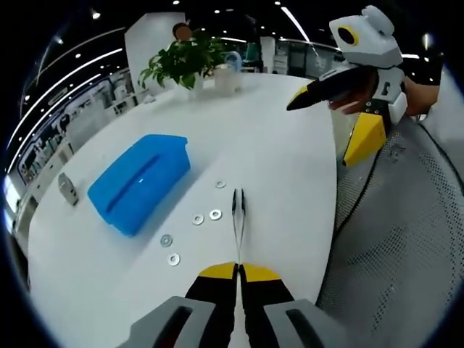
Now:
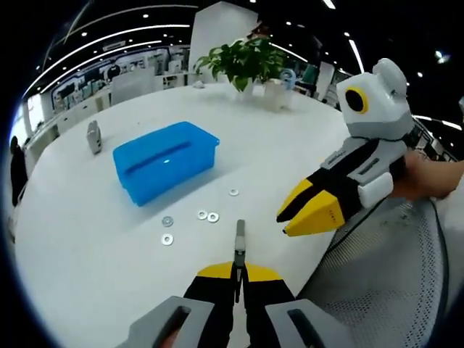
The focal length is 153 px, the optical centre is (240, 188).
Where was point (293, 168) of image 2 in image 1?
[269, 140]
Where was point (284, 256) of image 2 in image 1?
[297, 227]
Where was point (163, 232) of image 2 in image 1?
[166, 253]
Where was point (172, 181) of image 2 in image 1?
[154, 198]
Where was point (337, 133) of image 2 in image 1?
hidden
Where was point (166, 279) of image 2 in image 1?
hidden
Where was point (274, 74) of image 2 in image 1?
[218, 61]
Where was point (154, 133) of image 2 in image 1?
[120, 158]
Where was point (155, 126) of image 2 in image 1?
[120, 153]
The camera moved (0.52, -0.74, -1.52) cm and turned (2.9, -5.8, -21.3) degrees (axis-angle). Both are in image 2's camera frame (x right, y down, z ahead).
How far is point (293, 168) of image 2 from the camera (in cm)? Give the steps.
Same point in image 1: (269, 140)
Lens distortion: small
Corrected for the turn = (269, 140) rotated by (-2.9, 5.8, 21.3) degrees = (299, 164)
Shift in x = 299 − 293 = 6 px, too small to triangulate
Depth by eye ≈ 31.0 cm
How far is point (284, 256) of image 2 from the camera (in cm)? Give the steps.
Same point in image 1: (297, 227)
Lens distortion: too large to triangulate
Depth by eye ≈ 17.8 cm
